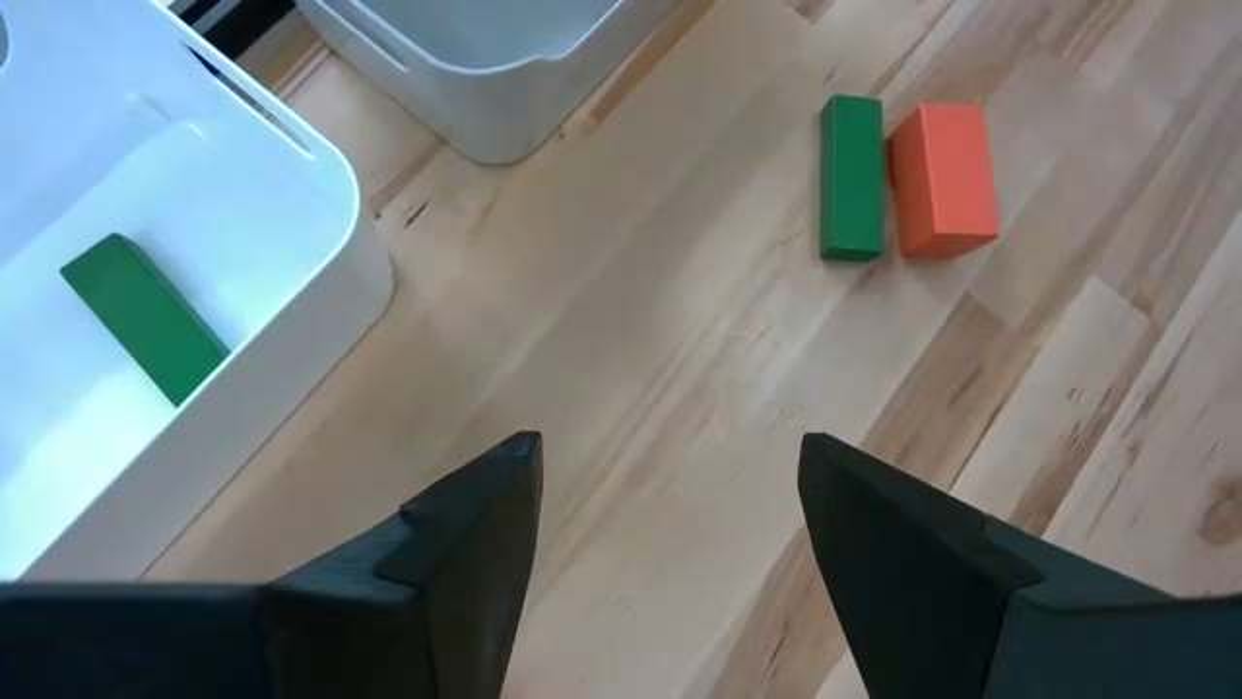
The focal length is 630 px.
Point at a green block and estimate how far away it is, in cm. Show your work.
Pixel: (142, 317)
Edge pixels: (116, 340), (175, 289)
Apparent span = sqrt((175 - 116)**2 + (340 - 289)**2) = 78 px
True span ~ 2.7 cm
Depth = focal length * true span / apparent span = 630 * 2.7 / 78 = 21.8 cm
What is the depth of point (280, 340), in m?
0.189
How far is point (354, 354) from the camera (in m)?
0.253
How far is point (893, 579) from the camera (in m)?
0.079
